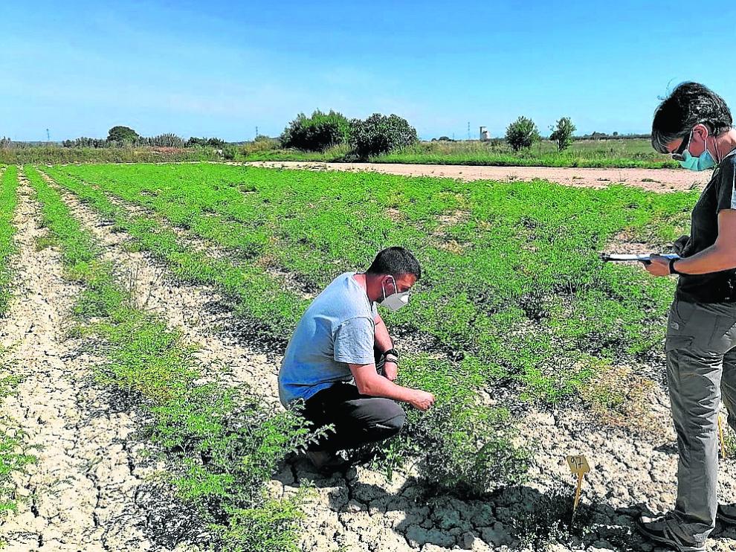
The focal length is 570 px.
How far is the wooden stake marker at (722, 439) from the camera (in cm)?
324.4
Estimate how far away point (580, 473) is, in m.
2.75
